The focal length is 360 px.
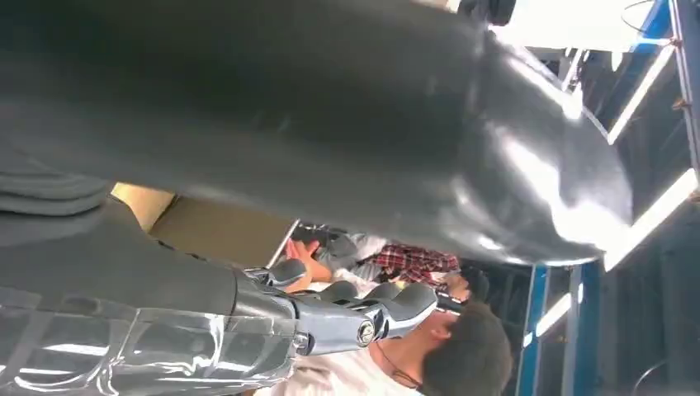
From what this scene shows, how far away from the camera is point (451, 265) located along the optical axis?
101.50 inches

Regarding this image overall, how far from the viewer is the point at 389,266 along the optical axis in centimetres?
276.1
